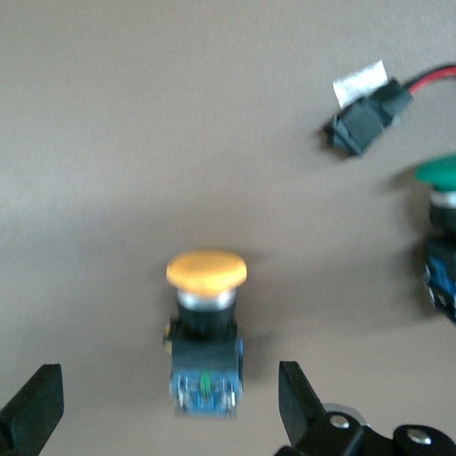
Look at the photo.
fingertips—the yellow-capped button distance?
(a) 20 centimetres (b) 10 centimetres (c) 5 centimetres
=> (c)
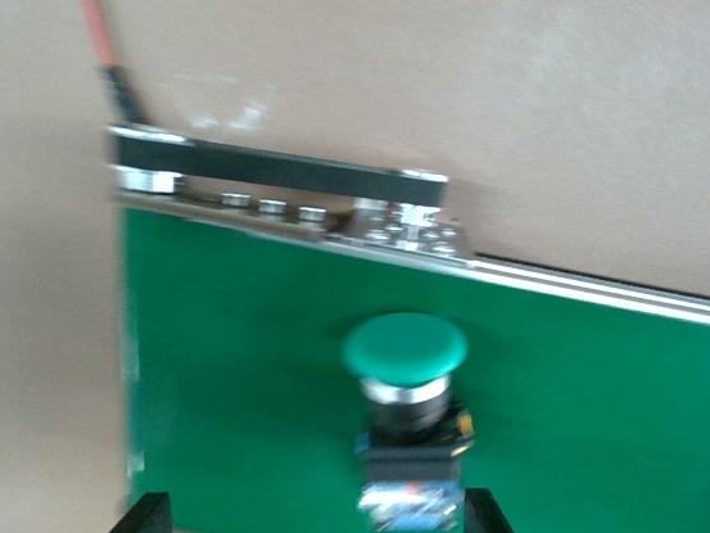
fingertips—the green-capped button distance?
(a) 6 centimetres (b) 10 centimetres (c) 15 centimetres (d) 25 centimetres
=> (a)
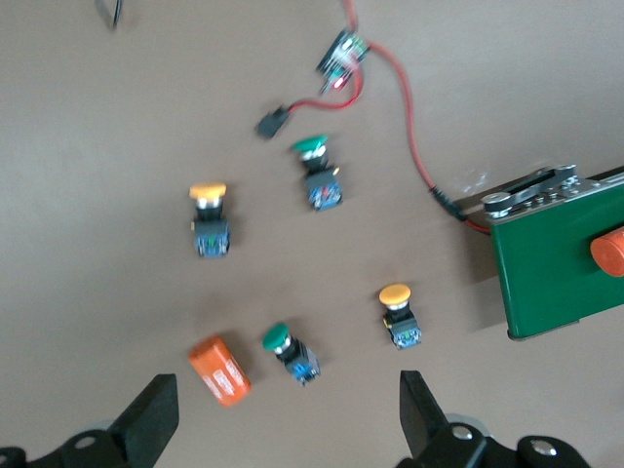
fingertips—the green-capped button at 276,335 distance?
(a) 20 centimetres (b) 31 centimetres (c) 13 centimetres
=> (b)
